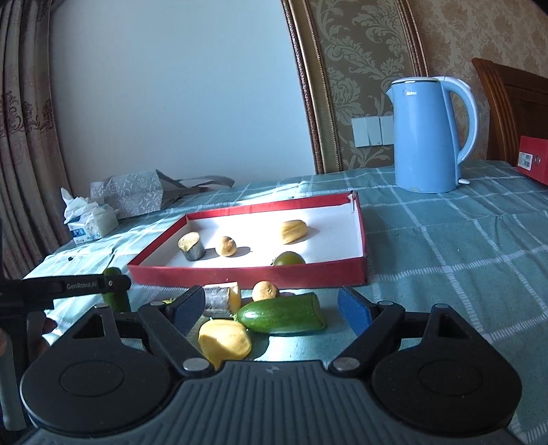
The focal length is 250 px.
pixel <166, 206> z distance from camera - 680 millimeters
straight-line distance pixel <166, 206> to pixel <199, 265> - 396 millimeters
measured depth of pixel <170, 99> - 828 millimeters
